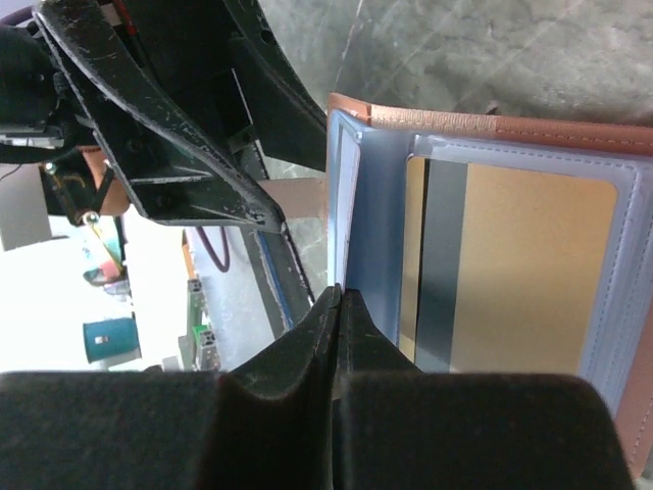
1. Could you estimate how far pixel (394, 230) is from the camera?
16.4 centimeters.
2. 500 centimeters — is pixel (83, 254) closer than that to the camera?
Yes.
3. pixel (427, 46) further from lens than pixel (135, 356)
No.
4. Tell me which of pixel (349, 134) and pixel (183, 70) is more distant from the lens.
Pixel (183, 70).
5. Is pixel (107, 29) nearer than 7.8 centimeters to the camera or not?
No.
